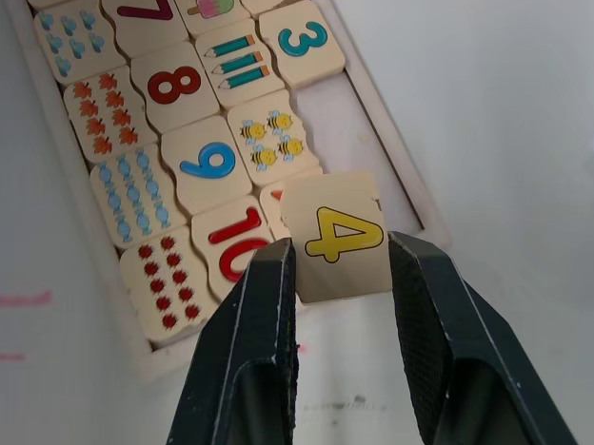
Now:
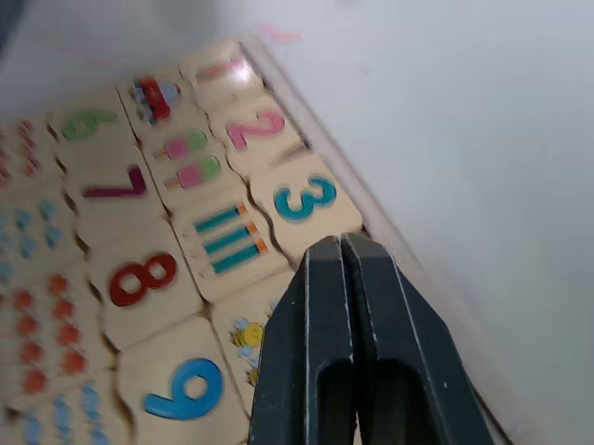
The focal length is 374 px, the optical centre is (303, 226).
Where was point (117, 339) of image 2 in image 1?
[159, 126]
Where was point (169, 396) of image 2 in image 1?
[198, 163]
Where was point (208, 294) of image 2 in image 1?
[224, 101]
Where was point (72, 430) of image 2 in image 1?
[134, 177]
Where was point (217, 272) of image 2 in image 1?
[231, 86]
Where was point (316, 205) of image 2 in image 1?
[311, 46]
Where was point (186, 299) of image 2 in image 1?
[207, 103]
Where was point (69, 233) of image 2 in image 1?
[111, 42]
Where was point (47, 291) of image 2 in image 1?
[101, 85]
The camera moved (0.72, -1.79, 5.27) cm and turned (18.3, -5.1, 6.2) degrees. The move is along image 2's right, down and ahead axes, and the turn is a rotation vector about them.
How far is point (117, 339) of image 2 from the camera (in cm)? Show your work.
In image 1: (159, 126)
Lens distortion: small
Corrected for the turn = (159, 126) rotated by (-18.3, 5.1, -6.2) degrees = (196, 262)
Shift in x = 196 - 117 = 79 px
Pixels from centre = 196 - 303 = -107 px
Depth = (focal length · move right - pixels from centre · move ahead) / shift = (374 · 0.72 - (-107) · 5.27) / 79 = (269.28 - (-563.89)) / 79 = 833.17 / 79 = 10.5 cm
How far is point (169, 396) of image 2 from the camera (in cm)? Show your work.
In image 1: (198, 163)
Lens distortion: small
Corrected for the turn = (198, 163) rotated by (-18.3, 5.1, -6.2) degrees = (234, 293)
Shift in y = 293 - 396 = -103 px
Pixels from centre = 293 - 226 = 67 px
Depth = (focal length · move down - pixels from centre · move ahead) / shift = (374 · (-1.79) - 67 · 5.27) / (-103) = (-669.46 - 353.09) / (-103) = -1022.55 / (-103) = 9.9 cm
